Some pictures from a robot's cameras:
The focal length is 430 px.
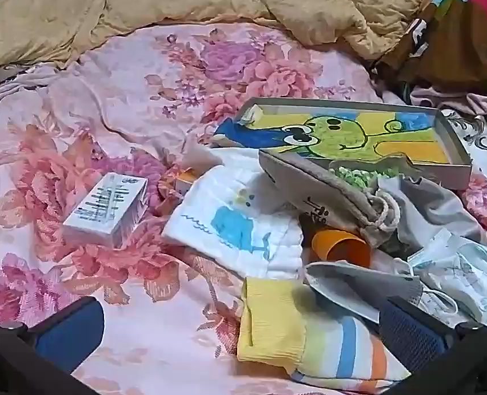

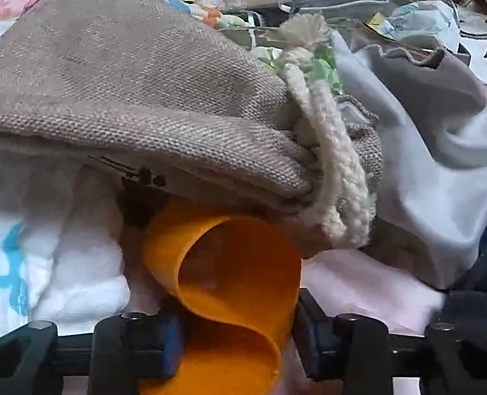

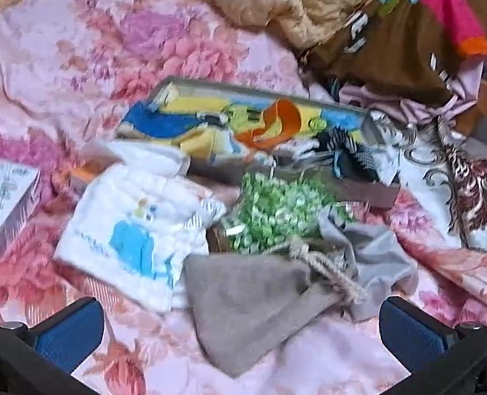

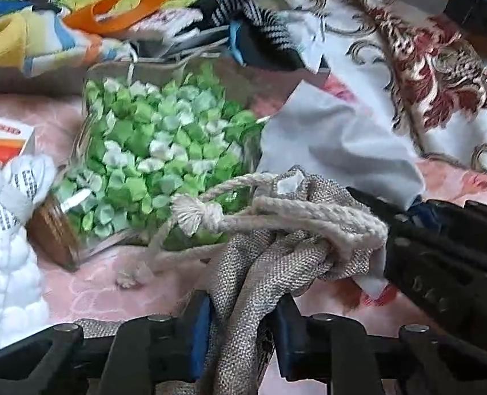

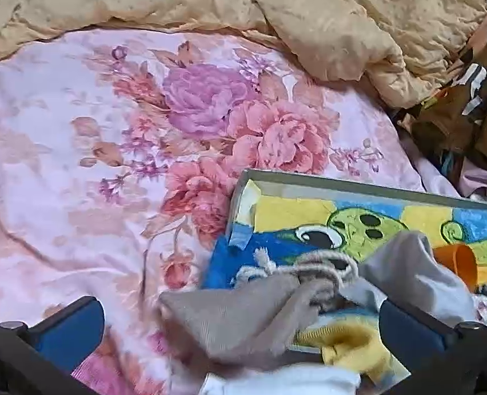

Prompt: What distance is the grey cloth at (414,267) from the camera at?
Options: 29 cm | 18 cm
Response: 29 cm

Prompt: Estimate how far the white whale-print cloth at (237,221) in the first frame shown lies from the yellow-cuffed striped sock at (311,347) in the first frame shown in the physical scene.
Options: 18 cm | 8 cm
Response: 18 cm

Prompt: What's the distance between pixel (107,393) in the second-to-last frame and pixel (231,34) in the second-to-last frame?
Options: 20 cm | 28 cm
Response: 28 cm

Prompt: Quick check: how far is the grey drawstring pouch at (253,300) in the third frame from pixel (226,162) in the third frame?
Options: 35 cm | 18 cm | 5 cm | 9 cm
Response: 18 cm

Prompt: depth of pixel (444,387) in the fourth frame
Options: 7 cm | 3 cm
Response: 7 cm

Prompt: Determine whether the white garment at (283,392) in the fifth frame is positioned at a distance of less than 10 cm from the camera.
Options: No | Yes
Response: No

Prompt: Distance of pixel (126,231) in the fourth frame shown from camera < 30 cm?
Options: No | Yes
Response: Yes

